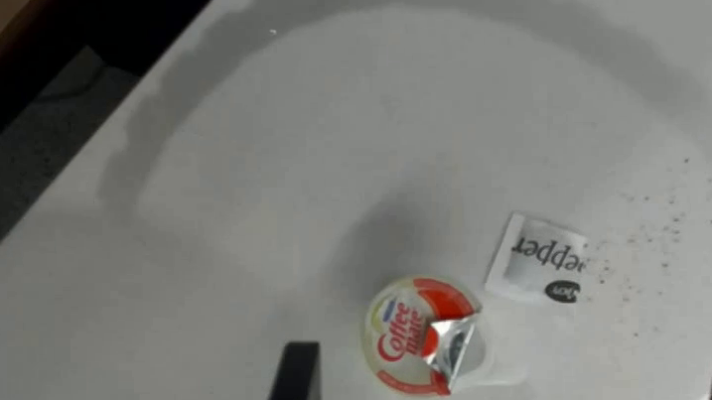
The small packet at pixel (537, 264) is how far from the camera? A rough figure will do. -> about 9 inches
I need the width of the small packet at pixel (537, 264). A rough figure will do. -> about 1 inch
